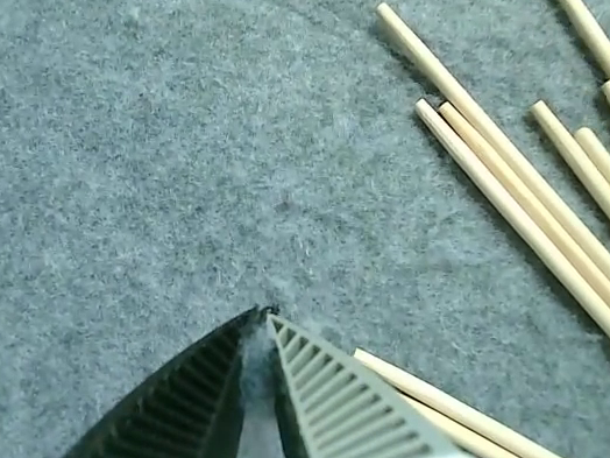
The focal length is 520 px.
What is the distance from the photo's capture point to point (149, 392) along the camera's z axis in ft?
0.326

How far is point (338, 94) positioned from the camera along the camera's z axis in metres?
0.176

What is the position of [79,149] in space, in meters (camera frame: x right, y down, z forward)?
(-0.075, -0.026, 0.175)

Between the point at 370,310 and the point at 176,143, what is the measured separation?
84 millimetres

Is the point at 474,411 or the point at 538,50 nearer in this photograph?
the point at 474,411

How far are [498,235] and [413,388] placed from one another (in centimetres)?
5.4

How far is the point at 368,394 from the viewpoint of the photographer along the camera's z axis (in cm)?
10.0

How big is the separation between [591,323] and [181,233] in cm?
13.0

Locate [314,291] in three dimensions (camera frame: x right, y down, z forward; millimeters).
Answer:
(3, 20, 165)

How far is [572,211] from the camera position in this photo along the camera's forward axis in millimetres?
168

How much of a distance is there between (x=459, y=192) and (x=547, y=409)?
70mm

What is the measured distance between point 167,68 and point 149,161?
0.033m

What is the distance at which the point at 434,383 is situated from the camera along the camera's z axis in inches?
6.30

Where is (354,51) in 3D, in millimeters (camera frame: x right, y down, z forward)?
(16, -59, 178)

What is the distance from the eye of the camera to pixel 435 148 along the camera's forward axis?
17.2 cm

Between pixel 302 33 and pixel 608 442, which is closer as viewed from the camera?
pixel 608 442

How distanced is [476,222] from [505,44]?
0.196 ft

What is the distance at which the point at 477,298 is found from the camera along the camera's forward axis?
6.46 inches

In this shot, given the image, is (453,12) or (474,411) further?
(453,12)

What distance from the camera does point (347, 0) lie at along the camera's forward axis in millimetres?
181

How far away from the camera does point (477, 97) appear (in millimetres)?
174
